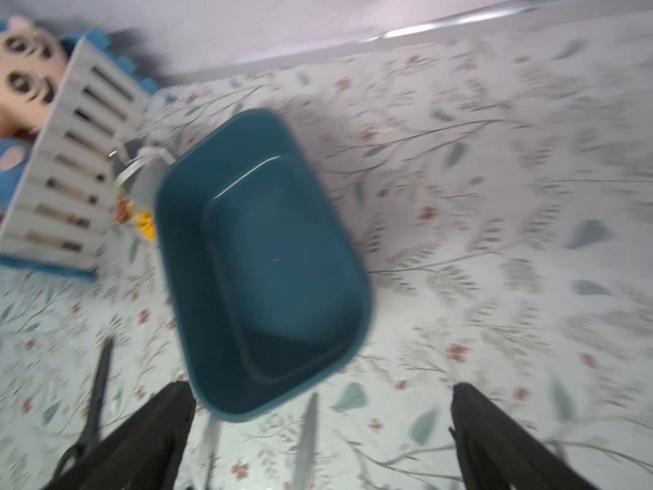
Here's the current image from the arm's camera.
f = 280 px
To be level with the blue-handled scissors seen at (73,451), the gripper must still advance 12.5cm.
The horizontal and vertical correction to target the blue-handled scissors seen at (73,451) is 29.1cm left and 26.4cm down.
